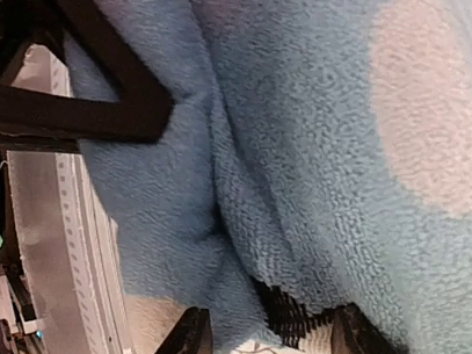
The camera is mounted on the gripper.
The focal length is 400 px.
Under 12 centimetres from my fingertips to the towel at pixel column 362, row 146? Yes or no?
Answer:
Yes
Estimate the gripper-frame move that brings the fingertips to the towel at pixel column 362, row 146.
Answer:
Right 1.9 centimetres, up 4.7 centimetres, forward 0.9 centimetres
